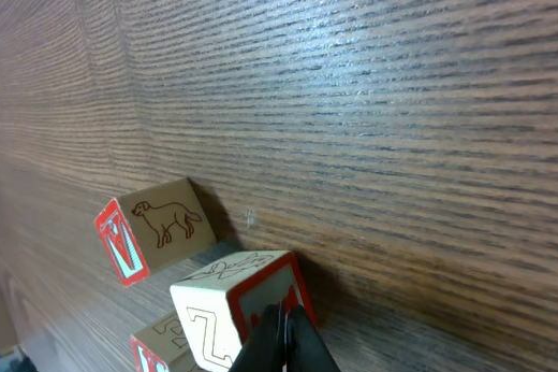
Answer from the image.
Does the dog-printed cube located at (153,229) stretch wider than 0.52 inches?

Yes

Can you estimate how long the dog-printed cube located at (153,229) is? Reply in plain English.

About 1.5 inches, I think.

